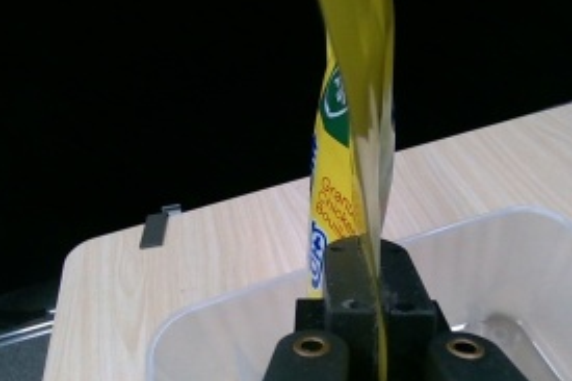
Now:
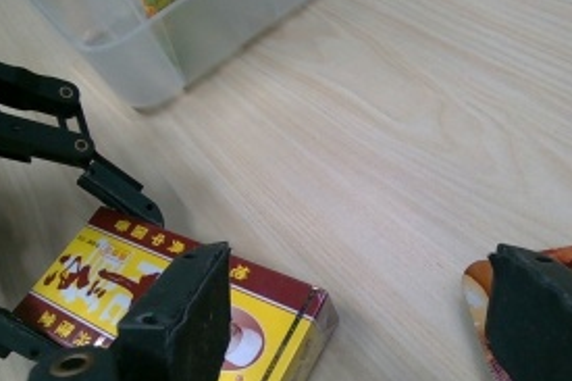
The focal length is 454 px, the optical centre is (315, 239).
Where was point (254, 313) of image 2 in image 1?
out of view
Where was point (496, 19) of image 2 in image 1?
out of view
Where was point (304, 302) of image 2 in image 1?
out of view
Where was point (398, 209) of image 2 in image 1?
out of view
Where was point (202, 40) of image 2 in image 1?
out of view
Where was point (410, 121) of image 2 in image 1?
out of view
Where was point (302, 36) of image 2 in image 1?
out of view
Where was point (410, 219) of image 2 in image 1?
out of view
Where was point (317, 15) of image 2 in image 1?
out of view
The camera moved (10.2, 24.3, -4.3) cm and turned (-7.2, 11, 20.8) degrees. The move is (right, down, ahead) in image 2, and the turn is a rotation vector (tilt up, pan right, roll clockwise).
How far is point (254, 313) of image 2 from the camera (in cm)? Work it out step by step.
Match in image 1: out of view, so can't triangulate
Depth ≈ 15.9 cm
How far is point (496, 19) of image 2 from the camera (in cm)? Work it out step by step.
Match in image 1: out of view, so can't triangulate
Depth ≈ 25.3 cm
